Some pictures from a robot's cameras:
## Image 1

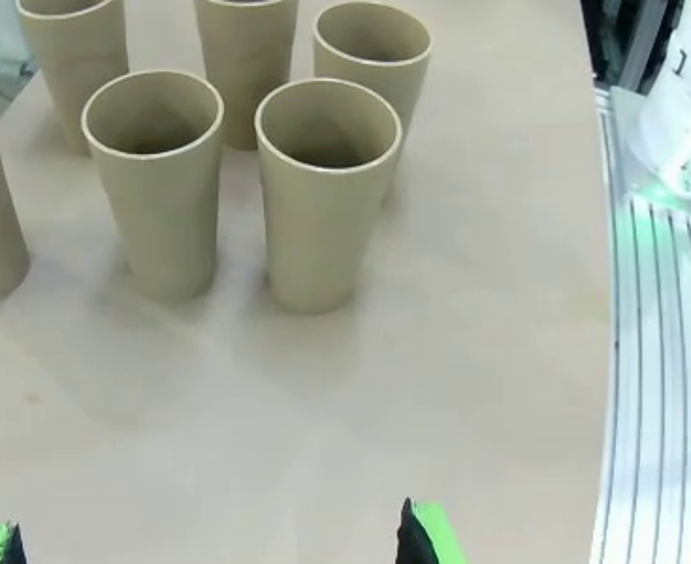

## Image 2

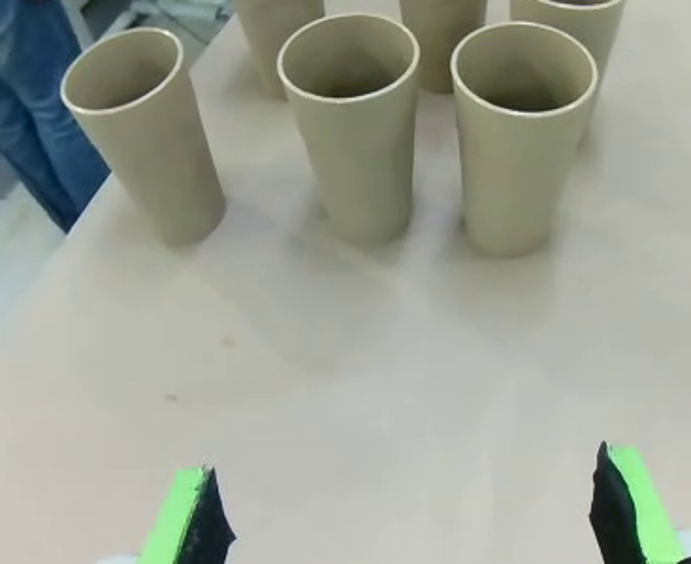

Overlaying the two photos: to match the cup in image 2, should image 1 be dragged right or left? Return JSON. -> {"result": "right"}
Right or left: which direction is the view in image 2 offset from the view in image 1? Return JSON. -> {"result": "left"}
